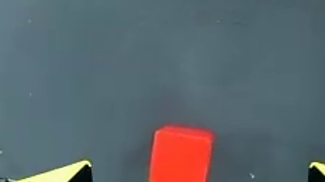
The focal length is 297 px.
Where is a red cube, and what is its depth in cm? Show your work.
Pixel: (180, 158)
Opposite edges: (151, 154), (210, 163)
Apparent span = √((210 - 151)² + (163 - 154)²) = 60 px
True span ≈ 3.1 cm
Distance from the camera = focal length · true span / apparent span = 297 · 3.1 / 60 = 15.3 cm
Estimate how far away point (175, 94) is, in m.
0.18
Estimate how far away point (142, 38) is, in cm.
19.2
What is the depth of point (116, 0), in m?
0.20
